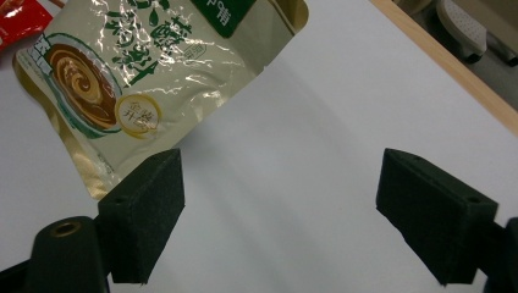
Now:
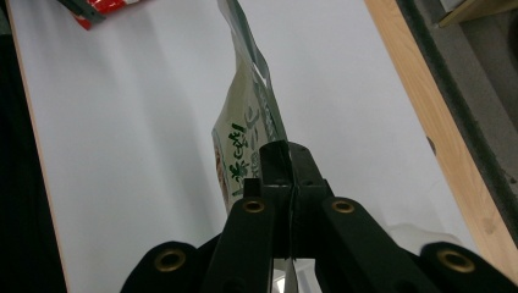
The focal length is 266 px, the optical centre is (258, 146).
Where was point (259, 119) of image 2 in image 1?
moved
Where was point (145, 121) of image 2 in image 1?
hidden
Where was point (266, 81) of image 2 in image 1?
moved
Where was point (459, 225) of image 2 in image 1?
out of view
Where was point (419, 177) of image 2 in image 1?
[511, 160]
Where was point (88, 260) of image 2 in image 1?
out of view
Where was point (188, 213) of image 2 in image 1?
out of view
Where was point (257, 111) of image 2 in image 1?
moved
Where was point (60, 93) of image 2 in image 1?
out of view
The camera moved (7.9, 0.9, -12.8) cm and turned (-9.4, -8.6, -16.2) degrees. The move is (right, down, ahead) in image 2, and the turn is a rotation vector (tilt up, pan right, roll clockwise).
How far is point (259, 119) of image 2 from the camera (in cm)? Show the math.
Match in image 1: it moved, so can't triangulate
Depth ≈ 12.2 cm
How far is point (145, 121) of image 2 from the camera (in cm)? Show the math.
Match in image 1: hidden, so can't triangulate
Depth ≈ 32.2 cm
